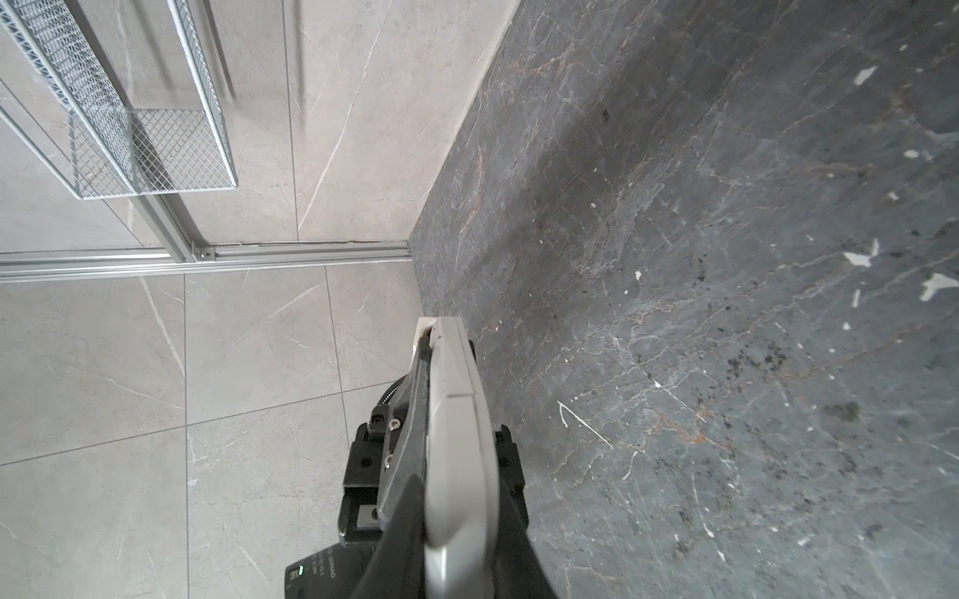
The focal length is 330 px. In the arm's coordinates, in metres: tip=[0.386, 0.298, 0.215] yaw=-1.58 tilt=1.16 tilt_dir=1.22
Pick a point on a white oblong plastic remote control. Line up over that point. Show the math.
White oblong plastic remote control: pixel (456, 415)
Spot straight below the gripper: (797, 375)
Gap right in the image ≈ 0.001 m
Gap up in the image ≈ 0.022 m (measured parallel to the ground, though from here the point appears below the landing spot)
Image right, in the arm's axes = (cos(yaw), sin(yaw)) = (cos(-1.58), sin(-1.58)) = (-0.009, -1.000)
Image up, in the arm's axes = (-sin(yaw), cos(yaw)) = (1.000, -0.009)
Move = gap right × image right + gap up × image up = 0.001 × (-0.009, -1.000) + 0.022 × (1.000, -0.009) = (0.022, -0.001) m
New position = tip + move = (0.386, 0.298) + (0.022, -0.001) = (0.408, 0.297) m
Length of the move = √(0.022² + (-0.001)²) = 0.022 m
Lined up before moving (within 0.02 m)? 0.022 ≥ 0.02, so no
